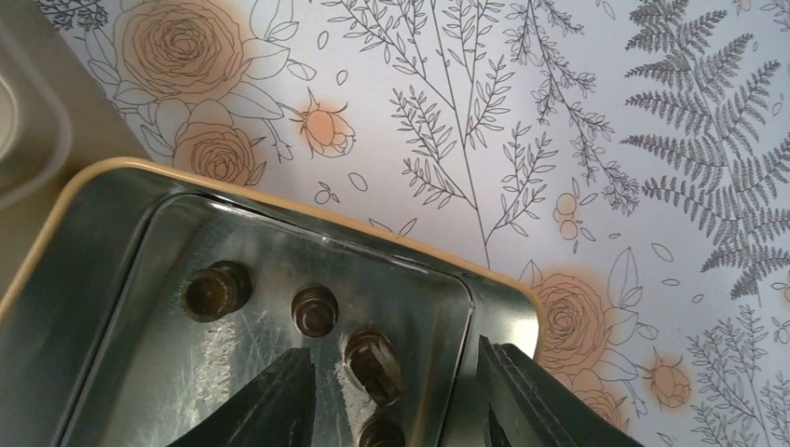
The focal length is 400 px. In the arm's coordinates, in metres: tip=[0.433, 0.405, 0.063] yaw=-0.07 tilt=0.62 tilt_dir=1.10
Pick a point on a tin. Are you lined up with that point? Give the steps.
Tin: at (112, 372)
Spot straight below the gripper: (380, 348)
Gap right in the image ≈ -0.081 m
Gap up in the image ≈ -0.006 m
Image right, in the arm's axes = (cos(yaw), sin(yaw)) = (cos(-0.07), sin(-0.07)) = (0.998, -0.070)
Image up, in the arm's axes = (-sin(yaw), cos(yaw)) = (0.070, 0.998)
Move = gap right × image right + gap up × image up = -0.081 × (0.998, -0.070) + (-0.006) × (0.070, 0.998) = (-0.081, 0.000) m
Target = tip + move = (0.433, 0.405) + (-0.081, 0.000) = (0.352, 0.405) m
Length of the move = √((-0.081)² + 0.000²) = 0.081 m
Lined up (within 0.02 m)? 0.081 ≥ 0.02, so no
